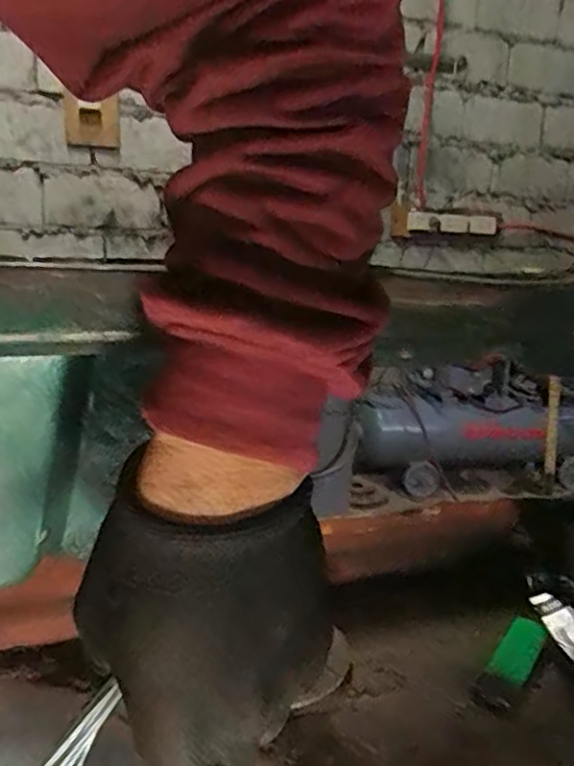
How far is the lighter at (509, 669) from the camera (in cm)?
39.4
